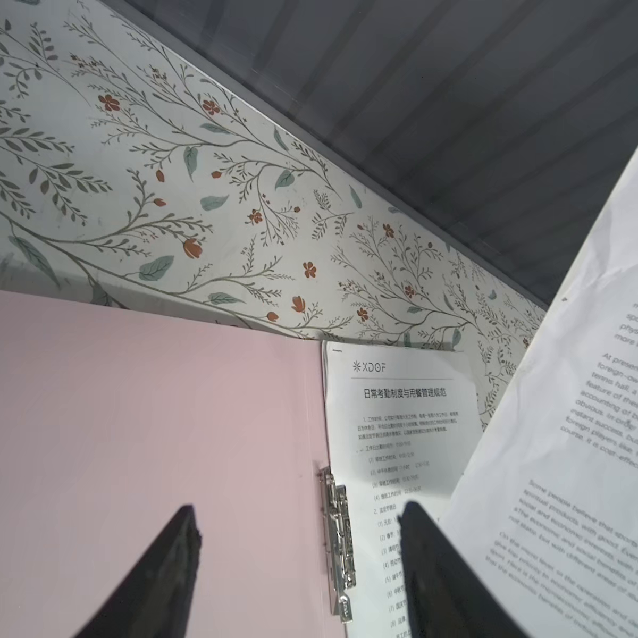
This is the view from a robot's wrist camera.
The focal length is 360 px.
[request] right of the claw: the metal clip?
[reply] yep
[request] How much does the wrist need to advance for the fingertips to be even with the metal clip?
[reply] 14.3 centimeters
